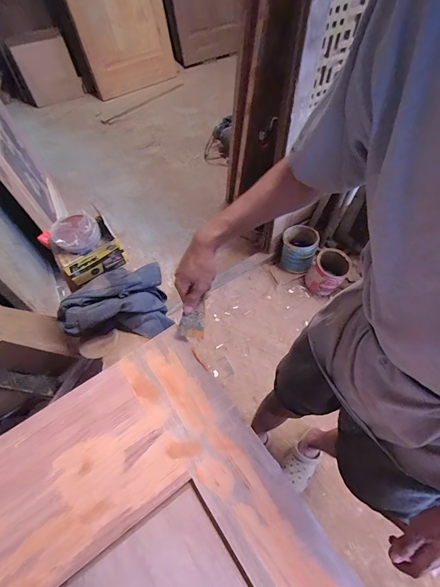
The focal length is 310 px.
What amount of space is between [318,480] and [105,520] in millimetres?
1047

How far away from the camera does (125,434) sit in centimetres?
46.5

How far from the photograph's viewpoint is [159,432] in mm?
464

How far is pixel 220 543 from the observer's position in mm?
400

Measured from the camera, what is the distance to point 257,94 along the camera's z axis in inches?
54.39

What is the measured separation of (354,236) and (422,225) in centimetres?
159.5

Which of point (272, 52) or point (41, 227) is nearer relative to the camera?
point (272, 52)

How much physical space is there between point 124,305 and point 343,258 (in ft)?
4.263

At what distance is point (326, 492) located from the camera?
1.177 meters

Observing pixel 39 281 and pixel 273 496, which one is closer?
pixel 273 496

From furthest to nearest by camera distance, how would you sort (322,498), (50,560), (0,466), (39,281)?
(39,281) > (322,498) > (0,466) > (50,560)

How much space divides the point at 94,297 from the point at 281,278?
3.997 ft

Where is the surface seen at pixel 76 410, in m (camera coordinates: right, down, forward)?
(-0.223, 0.182, 0.482)

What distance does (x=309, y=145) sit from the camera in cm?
37.9

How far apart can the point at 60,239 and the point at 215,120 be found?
2.358m

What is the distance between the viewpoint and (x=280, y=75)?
1348 millimetres

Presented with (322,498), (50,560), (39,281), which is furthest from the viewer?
(39,281)

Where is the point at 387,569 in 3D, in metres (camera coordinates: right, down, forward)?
(0.573, 0.944, 1.057)

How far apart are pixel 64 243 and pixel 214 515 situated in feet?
1.869

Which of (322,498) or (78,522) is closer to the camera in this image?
(78,522)

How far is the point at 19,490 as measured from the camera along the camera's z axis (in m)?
0.433

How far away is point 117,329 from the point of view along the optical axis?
706 millimetres

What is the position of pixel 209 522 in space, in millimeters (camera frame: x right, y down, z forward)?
(-14, 305, 412)
